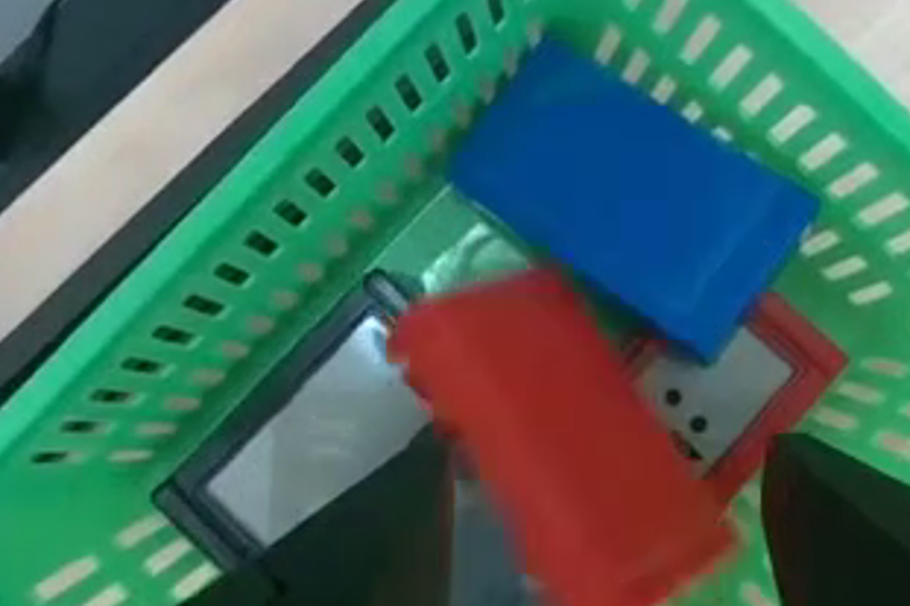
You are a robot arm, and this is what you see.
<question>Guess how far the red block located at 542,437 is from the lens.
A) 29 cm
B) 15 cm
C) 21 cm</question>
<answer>B</answer>
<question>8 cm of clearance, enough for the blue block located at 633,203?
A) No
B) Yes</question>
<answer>B</answer>
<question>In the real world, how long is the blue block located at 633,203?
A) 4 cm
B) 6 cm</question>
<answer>B</answer>
